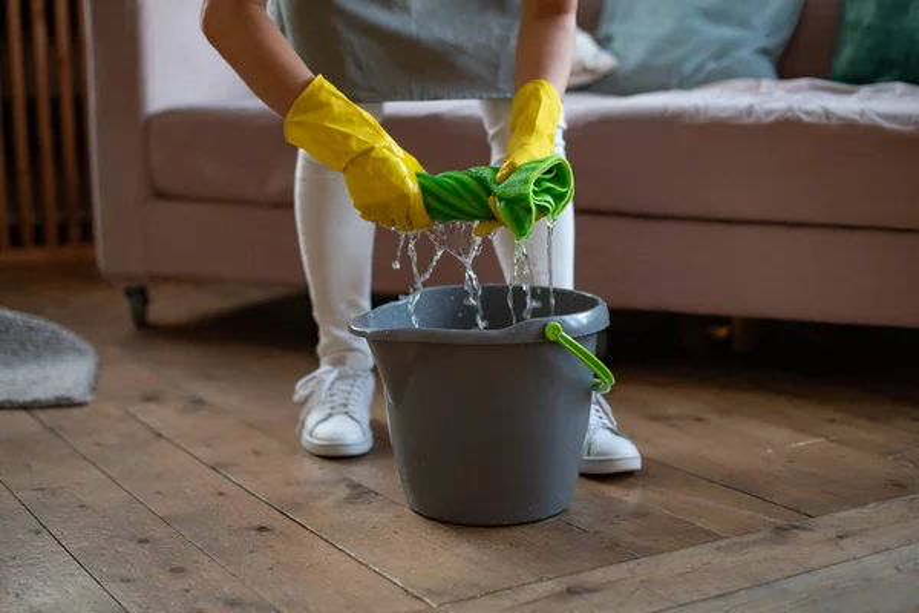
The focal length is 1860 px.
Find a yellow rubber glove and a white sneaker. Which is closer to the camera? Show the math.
Yellow rubber glove: pixel (359, 157), depth ≈ 229.9 cm
White sneaker: pixel (336, 411), depth ≈ 269.6 cm
Comparison: 229.9 < 269.6
Closer to the camera: yellow rubber glove
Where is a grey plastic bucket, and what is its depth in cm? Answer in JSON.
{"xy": [486, 402], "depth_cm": 226.9}
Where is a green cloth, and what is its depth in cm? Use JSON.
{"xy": [509, 195], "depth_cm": 221.8}
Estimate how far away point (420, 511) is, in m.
2.386
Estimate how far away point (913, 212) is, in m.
2.926
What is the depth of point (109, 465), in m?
2.606
